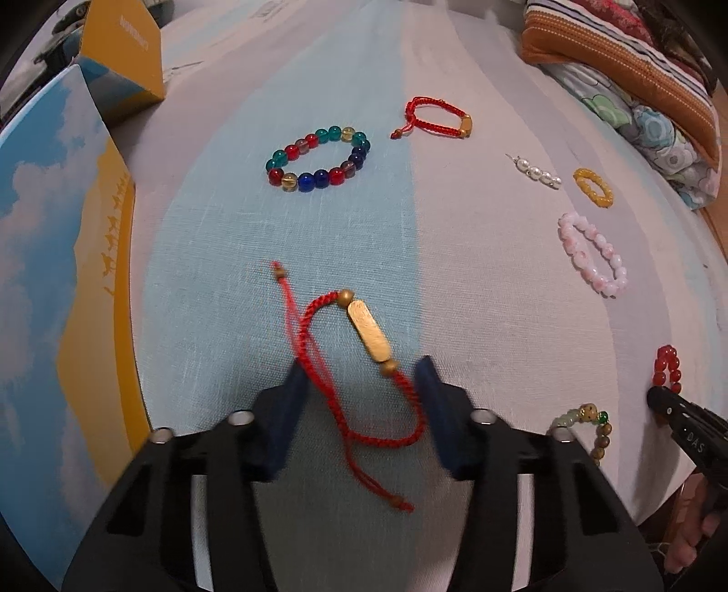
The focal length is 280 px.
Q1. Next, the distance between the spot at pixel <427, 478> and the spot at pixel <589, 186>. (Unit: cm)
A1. 31.1 cm

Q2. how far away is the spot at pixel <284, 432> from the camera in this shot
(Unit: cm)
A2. 7.9 cm

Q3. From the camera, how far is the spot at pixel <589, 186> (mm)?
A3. 207 mm

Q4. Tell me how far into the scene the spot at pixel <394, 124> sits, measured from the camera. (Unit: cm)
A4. 19.1 cm

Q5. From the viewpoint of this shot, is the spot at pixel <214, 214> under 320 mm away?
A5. Yes

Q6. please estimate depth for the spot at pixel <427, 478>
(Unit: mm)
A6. 102 mm

